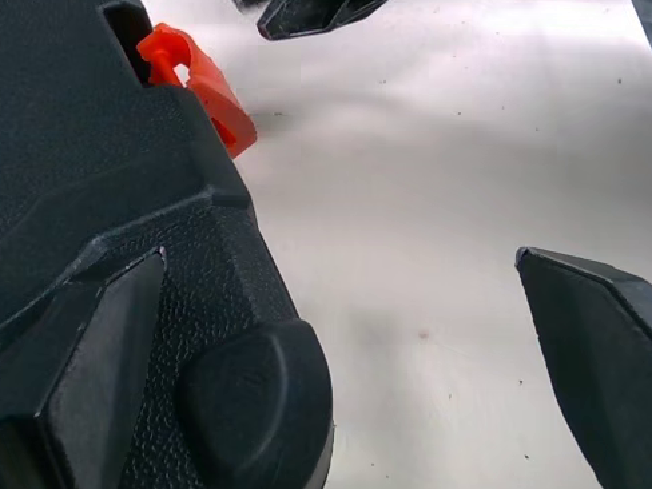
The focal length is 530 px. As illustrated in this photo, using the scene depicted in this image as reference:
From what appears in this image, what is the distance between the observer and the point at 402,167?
201 mm

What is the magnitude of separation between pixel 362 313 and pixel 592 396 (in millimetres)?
91

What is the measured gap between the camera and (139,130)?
0.389 ft

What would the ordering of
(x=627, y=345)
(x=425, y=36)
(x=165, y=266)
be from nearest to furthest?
(x=627, y=345), (x=165, y=266), (x=425, y=36)

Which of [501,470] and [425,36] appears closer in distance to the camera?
[501,470]

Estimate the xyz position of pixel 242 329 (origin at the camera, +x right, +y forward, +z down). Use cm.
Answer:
(-1.6, 9.8, 1.6)

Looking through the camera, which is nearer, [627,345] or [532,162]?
[627,345]

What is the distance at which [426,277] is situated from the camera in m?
0.177

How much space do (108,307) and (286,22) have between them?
0.098m

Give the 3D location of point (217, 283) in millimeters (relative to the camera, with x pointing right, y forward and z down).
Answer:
(-21, 102, 8)

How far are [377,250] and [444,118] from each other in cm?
7.3

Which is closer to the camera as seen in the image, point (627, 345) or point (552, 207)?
point (627, 345)

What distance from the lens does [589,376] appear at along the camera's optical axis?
8.3 centimetres

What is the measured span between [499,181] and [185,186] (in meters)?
0.134

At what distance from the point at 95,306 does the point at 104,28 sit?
0.094m

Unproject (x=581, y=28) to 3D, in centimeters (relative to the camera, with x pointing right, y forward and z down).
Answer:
(12.6, 26.2, -10.7)

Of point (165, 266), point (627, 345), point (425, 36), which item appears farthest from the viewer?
point (425, 36)

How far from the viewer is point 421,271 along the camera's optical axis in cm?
17.8

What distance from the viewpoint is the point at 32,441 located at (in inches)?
2.27

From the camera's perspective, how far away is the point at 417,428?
0.152 m

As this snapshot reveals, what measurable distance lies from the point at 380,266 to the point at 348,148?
5.1 centimetres

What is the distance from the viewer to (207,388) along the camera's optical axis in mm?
91

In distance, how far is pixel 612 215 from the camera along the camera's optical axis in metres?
0.201
